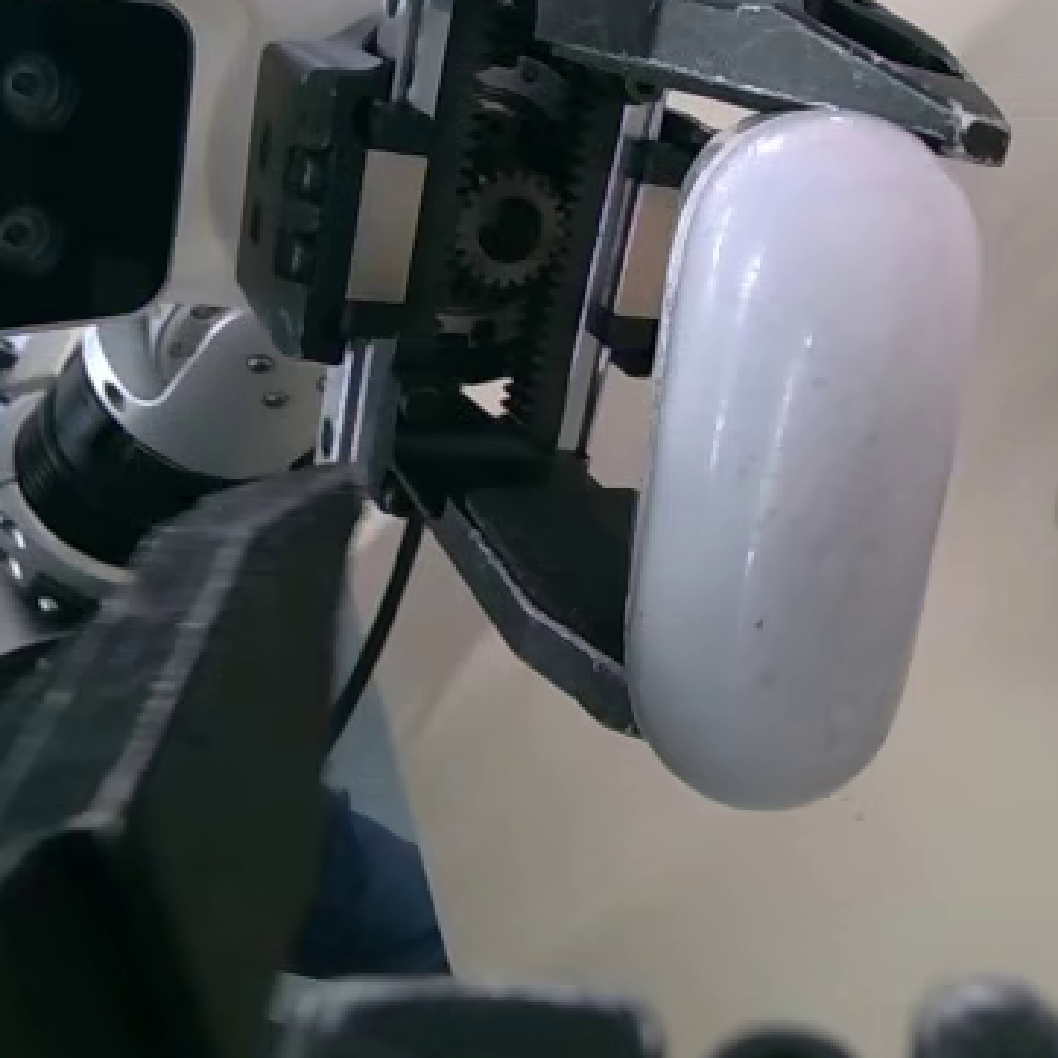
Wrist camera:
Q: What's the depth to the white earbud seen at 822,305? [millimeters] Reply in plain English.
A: The distance between the lens and the white earbud seen at 822,305 is 82 mm.
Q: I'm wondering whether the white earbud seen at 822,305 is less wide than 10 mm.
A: No.
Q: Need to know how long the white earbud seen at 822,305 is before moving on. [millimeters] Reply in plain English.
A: The length of the white earbud seen at 822,305 is about 55 mm.
